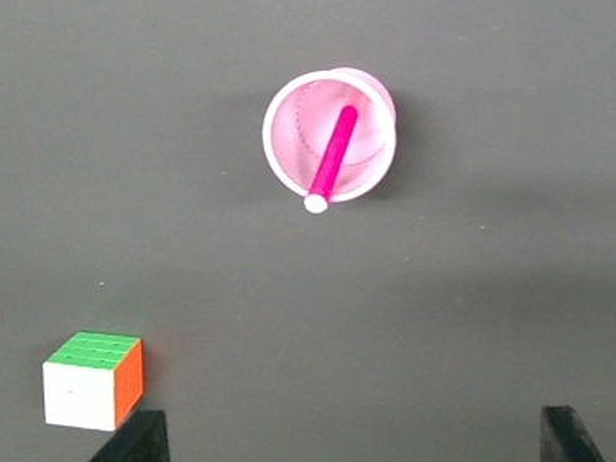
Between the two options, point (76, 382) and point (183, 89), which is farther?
point (76, 382)

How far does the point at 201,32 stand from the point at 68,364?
0.991ft

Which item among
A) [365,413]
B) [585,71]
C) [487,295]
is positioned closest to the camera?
[585,71]

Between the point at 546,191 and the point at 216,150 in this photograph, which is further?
the point at 216,150

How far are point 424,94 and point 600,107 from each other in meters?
0.143

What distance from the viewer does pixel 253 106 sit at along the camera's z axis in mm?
536

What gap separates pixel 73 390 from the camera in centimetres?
58.1

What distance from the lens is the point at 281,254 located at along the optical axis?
1.879ft

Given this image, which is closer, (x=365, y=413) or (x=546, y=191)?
(x=546, y=191)

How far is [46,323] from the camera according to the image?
63.3 centimetres

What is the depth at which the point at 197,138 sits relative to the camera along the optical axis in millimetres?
554

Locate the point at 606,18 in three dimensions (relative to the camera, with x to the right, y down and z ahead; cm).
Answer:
(23.3, -16.6, 46.5)

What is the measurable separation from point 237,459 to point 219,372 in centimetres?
9.7

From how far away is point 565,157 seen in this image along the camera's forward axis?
0.503 meters

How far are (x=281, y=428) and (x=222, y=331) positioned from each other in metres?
0.113

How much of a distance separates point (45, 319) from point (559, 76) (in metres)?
0.510

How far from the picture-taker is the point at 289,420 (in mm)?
624

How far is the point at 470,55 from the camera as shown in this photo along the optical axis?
1.616 feet

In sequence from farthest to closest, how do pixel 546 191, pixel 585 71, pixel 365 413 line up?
pixel 365 413, pixel 546 191, pixel 585 71

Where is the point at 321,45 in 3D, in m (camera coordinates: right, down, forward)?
(0.011, -0.150, 0.512)

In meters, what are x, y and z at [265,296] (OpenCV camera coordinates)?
(-0.037, 0.059, 0.588)

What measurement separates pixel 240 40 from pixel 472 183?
22.3cm

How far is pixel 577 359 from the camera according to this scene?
55.5 centimetres
